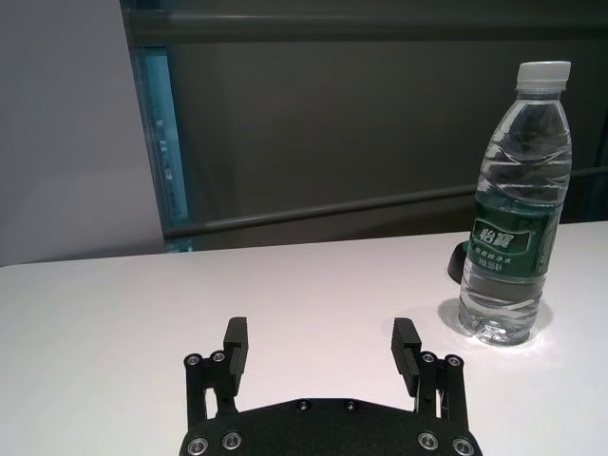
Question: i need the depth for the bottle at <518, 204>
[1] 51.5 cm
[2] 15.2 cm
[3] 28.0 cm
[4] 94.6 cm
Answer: 3

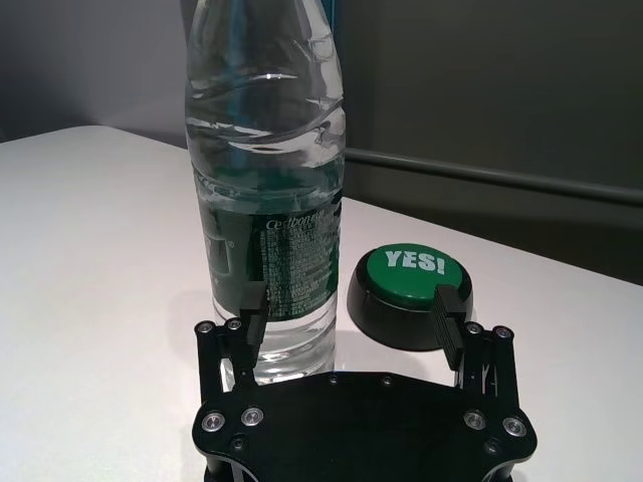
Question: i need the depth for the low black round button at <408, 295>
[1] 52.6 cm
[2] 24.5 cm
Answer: 2

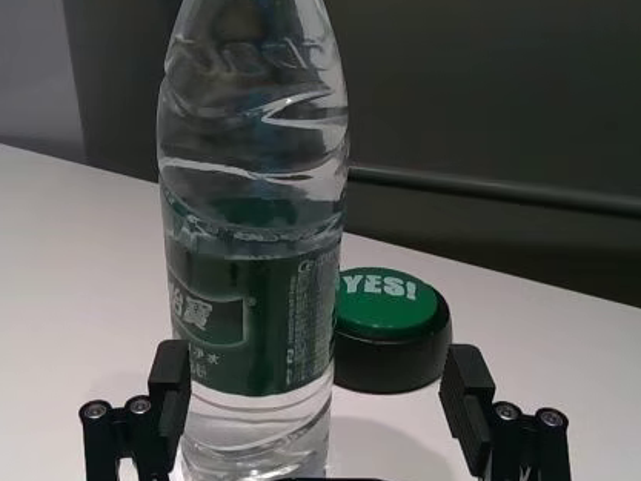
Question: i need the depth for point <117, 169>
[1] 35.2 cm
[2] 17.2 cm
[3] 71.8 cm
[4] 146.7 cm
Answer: 3

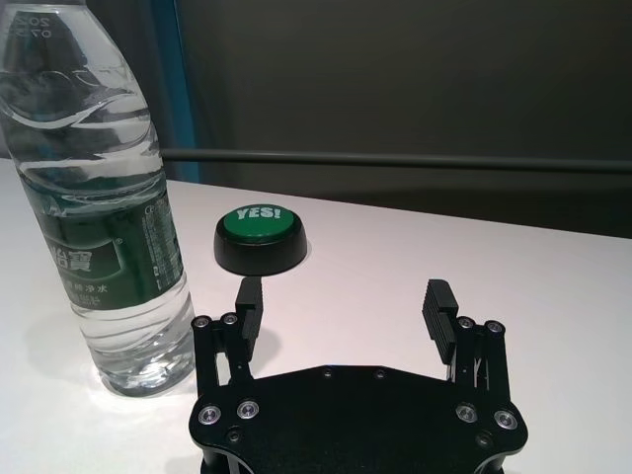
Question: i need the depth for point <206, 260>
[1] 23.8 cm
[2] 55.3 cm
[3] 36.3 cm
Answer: 3

